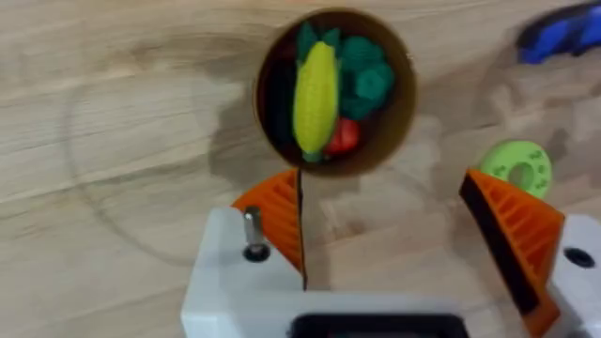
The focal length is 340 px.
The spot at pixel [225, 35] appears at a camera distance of 34 centimetres.
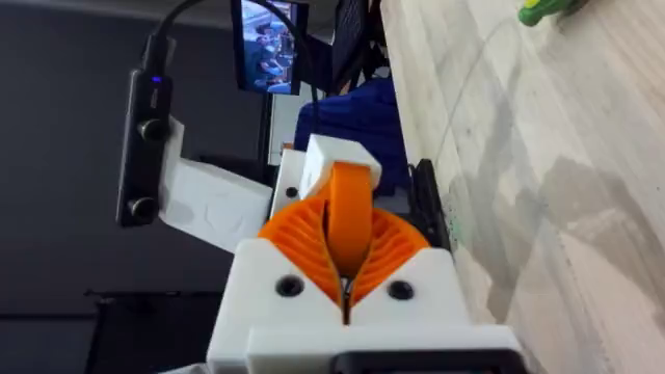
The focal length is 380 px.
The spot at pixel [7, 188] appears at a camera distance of 229 centimetres.
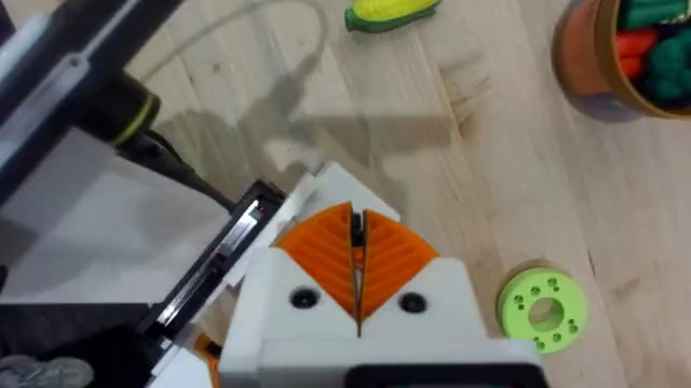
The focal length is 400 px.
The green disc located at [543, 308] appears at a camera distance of 42 centimetres.
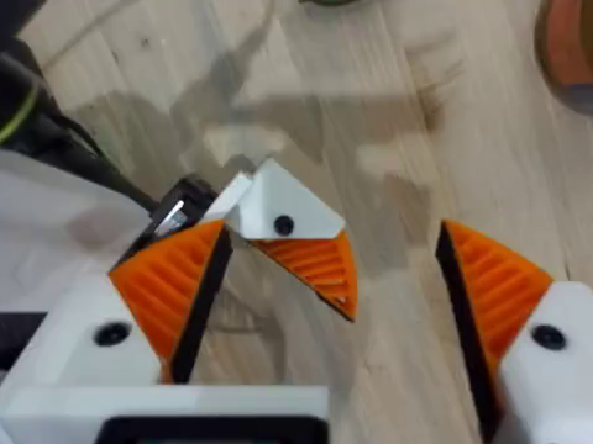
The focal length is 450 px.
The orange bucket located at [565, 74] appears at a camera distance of 34 centimetres.
